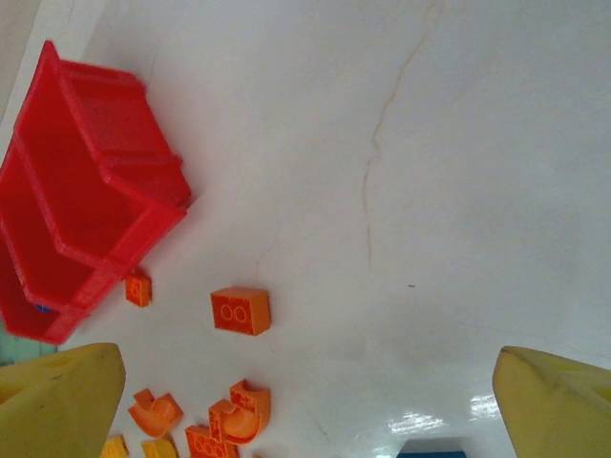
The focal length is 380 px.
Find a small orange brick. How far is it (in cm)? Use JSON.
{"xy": [136, 281], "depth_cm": 41.0}
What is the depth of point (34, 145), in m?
0.376
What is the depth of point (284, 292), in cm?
30.0
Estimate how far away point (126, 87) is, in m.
0.348
